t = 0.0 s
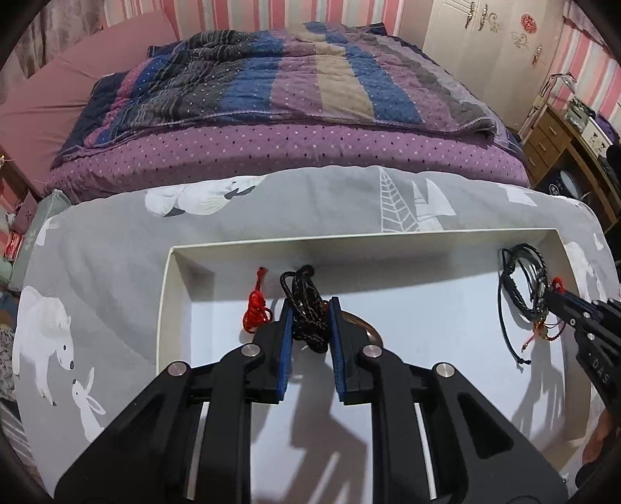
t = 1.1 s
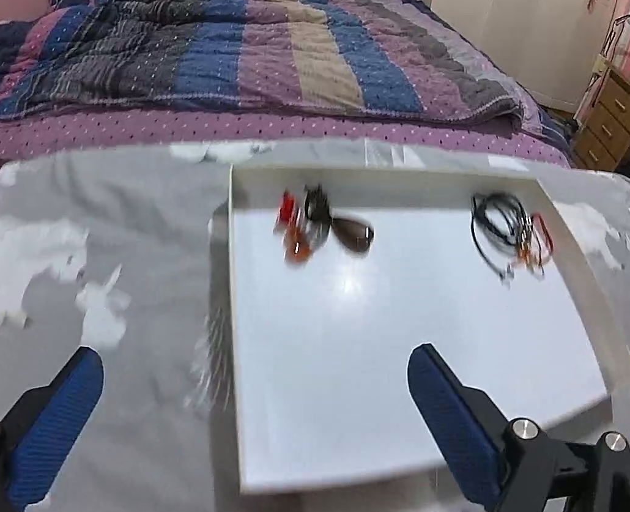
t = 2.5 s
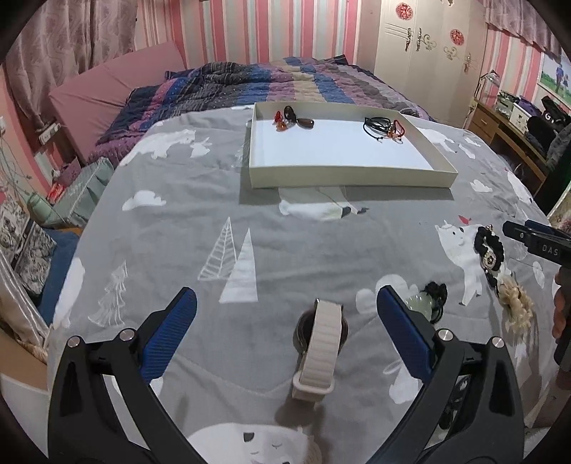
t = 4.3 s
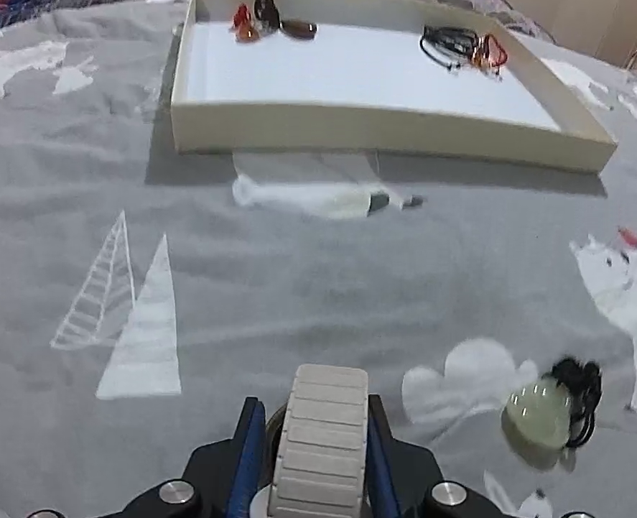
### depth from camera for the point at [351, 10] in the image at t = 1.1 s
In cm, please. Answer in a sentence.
Along the camera's viewing axis, the point at [351, 10] in the image at t = 1.1 s is 144 cm out.

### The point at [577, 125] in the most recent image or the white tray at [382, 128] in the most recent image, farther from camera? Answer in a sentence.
As for the point at [577, 125] in the most recent image and the white tray at [382, 128] in the most recent image, the farther away is the point at [577, 125] in the most recent image.

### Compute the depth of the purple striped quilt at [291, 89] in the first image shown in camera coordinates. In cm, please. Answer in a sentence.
The purple striped quilt at [291, 89] in the first image shown lies at roughly 67 cm from the camera.

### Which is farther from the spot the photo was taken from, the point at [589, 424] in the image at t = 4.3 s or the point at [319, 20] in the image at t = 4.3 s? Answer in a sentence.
When the point at [589, 424] in the image at t = 4.3 s and the point at [319, 20] in the image at t = 4.3 s are compared by camera distance, the farther is the point at [319, 20] in the image at t = 4.3 s.

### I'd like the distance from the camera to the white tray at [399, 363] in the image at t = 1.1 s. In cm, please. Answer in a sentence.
The white tray at [399, 363] in the image at t = 1.1 s appears at a camera distance of 25 cm.

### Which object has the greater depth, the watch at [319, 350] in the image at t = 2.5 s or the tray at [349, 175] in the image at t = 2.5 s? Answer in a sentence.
Between the tray at [349, 175] in the image at t = 2.5 s and the watch at [319, 350] in the image at t = 2.5 s, the one that lies farther from the camera is the tray.

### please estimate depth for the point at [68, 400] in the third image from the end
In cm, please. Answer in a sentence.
In camera coordinates, the point at [68, 400] in the third image from the end has a depth of 8 cm.

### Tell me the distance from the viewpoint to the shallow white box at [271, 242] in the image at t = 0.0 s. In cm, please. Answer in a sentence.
Judging by eye, the shallow white box at [271, 242] in the image at t = 0.0 s is 12 cm from the camera.

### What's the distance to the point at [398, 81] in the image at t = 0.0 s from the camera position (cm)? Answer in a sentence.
The photo places the point at [398, 81] in the image at t = 0.0 s at a depth of 77 cm.

